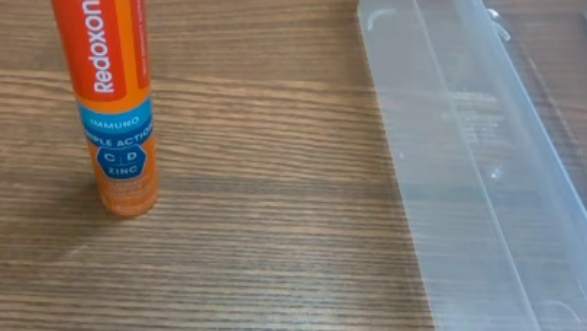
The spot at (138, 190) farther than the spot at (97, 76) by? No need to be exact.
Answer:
5 centimetres
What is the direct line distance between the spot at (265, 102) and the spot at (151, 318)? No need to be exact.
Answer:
14 centimetres
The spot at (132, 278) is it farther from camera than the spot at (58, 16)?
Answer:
yes
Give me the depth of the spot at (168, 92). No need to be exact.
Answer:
26 centimetres
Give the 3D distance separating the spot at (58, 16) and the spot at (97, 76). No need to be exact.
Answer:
2 centimetres
